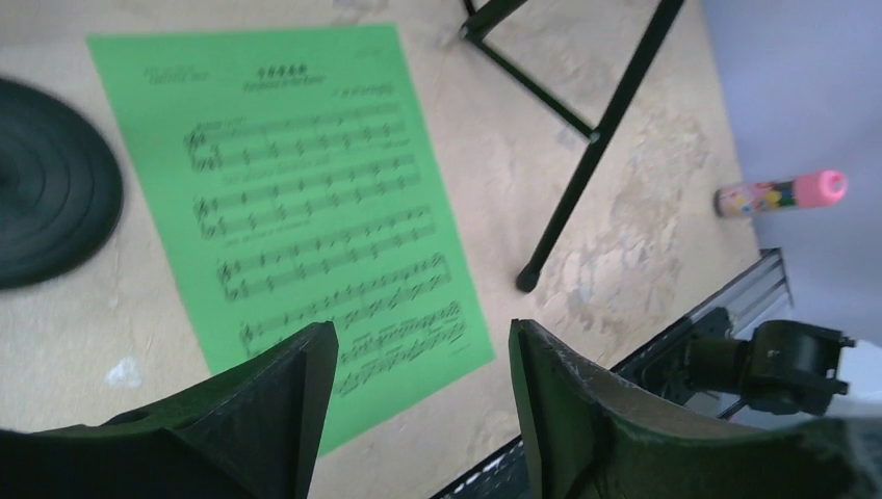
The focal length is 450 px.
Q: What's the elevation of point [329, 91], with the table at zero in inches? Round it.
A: 0
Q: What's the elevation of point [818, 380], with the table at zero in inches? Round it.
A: 6
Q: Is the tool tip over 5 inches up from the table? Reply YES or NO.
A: YES
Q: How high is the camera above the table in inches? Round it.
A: 13
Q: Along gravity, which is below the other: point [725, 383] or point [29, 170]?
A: point [29, 170]
